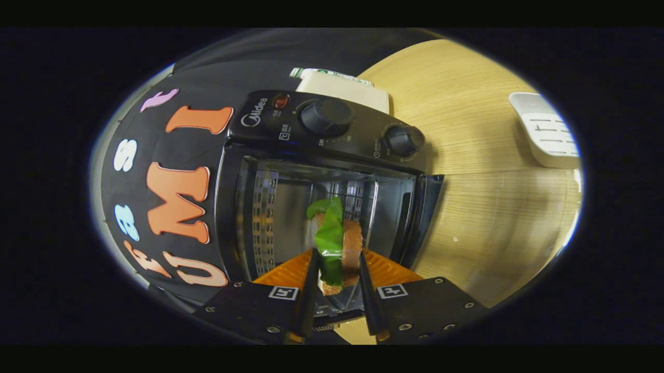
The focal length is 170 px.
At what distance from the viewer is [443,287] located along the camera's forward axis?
62 mm

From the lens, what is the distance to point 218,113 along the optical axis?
1.337 ft

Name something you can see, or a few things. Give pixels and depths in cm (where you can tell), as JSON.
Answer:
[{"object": "black toaster oven", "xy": [259, 119]}, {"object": "pale carton", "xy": [345, 89], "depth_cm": 22.0}, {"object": "light wooden table", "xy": [493, 207]}]

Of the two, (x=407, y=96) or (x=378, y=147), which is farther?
(x=407, y=96)

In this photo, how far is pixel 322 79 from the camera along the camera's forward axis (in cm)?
20.7

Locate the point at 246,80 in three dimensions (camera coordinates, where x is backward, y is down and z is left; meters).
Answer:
(-0.428, -0.491, 0.339)

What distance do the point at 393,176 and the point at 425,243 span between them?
3.73 inches

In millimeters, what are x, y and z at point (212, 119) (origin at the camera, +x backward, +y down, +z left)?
(-402, -283, 416)

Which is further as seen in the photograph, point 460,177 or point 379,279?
point 460,177

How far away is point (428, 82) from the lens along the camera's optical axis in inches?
6.60

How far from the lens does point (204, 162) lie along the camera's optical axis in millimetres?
411

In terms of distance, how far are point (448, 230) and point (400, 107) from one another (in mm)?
219

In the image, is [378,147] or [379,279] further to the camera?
[378,147]

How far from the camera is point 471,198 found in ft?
0.400

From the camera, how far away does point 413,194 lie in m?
0.168

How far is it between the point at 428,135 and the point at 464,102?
7.3cm

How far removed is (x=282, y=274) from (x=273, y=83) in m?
0.686

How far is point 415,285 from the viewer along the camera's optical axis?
0.071 metres
